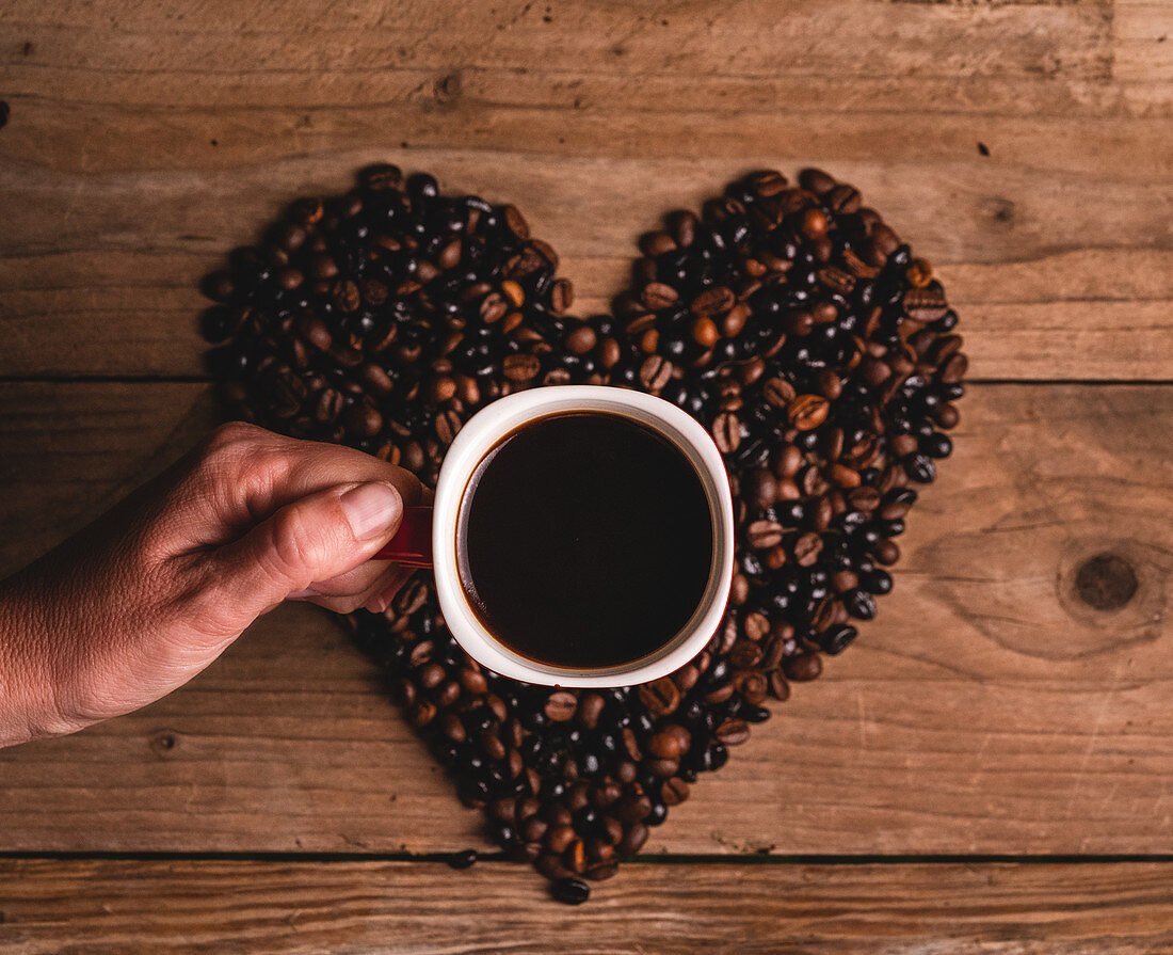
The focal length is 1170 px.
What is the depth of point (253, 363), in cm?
48.5
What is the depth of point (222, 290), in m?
0.490
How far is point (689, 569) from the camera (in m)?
0.350
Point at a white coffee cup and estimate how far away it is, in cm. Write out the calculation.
Location: (452, 487)
Endpoints: (382, 551), (729, 522)
Size in the image = √((729 - 382)² + (551 - 522)²) = 348 px
Physical size ≈ 10.0 cm
Depth = focal length × physical size / size in the image = 1170 × 10.0 / 348 = 33.6 cm
